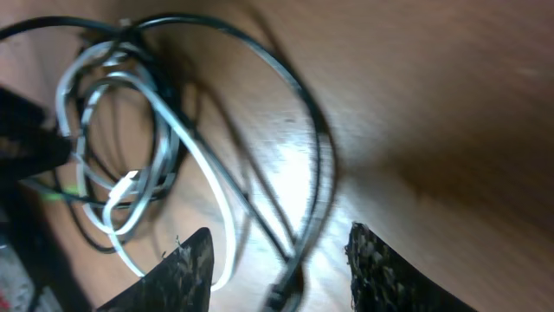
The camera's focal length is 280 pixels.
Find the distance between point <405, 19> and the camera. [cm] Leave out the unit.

10.8

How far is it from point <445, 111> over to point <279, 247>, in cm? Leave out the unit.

10.0

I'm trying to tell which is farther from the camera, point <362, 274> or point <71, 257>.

point <71, 257>

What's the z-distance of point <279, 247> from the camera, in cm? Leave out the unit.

14.9

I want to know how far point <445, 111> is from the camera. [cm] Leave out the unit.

10.5

